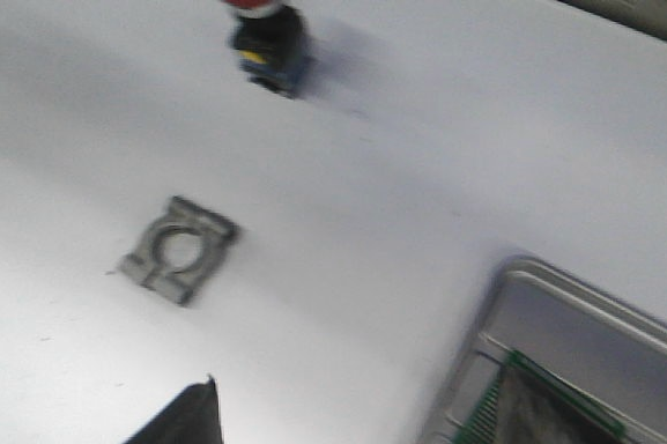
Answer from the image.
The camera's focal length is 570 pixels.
1. Please say distance from gripper finger tip until the bare grey metal tray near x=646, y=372.
21.5 cm
